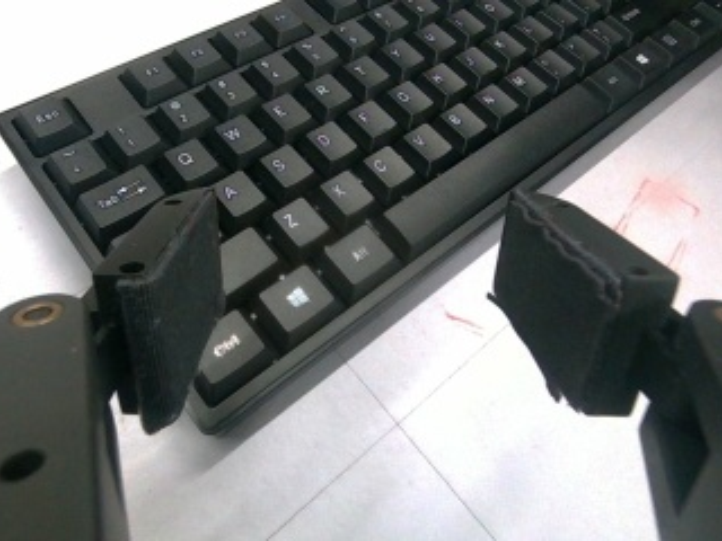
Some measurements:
The spot at pixel [709, 273] sits nineteen centimetres from the camera.
Along the camera's viewing axis, the spot at pixel [481, 294] is seventeen centimetres out.
From the viewpoint of this photo, the spot at pixel [330, 287] is fifteen centimetres away.
From where the picture was taken, the spot at pixel [495, 163] is about eighteen centimetres away.
The distance from the camera to the spot at pixel [95, 52] is nineteen centimetres.
